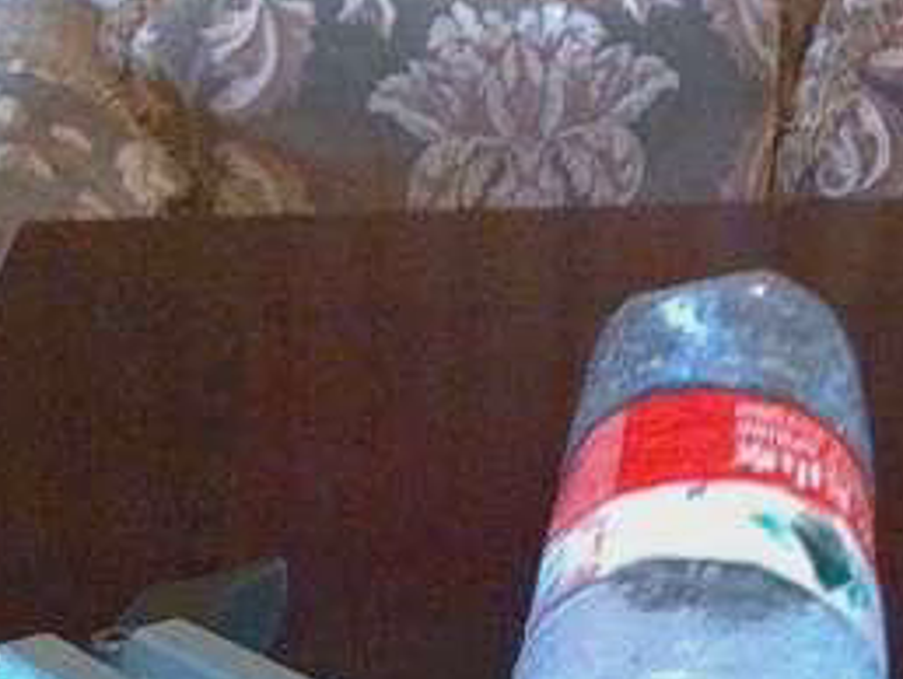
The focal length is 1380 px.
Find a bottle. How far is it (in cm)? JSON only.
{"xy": [705, 565], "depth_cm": 23.5}
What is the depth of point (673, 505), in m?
0.24
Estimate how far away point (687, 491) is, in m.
0.25
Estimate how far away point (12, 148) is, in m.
1.10
